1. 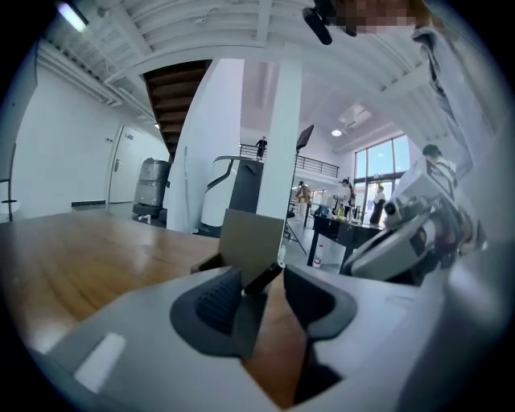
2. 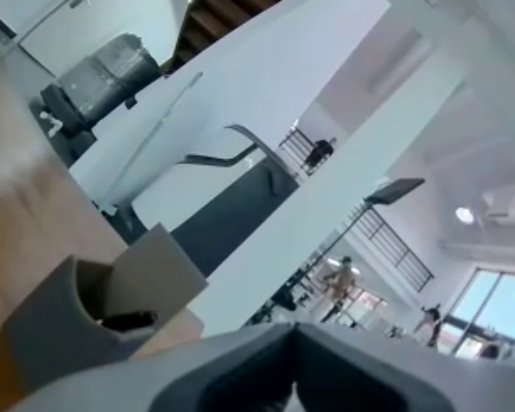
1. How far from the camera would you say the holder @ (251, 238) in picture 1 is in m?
0.14 metres.
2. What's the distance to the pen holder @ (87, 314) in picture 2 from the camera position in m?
0.17 metres.
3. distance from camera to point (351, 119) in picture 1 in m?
3.90 metres.
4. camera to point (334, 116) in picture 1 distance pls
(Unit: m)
4.57 metres.
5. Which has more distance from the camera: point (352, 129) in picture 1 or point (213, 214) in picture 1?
Point (352, 129) in picture 1.
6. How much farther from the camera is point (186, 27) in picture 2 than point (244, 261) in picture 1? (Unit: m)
2.34 metres.
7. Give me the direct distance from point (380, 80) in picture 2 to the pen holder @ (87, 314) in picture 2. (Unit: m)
6.32 metres.
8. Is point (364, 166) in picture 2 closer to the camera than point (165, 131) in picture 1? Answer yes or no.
Yes.
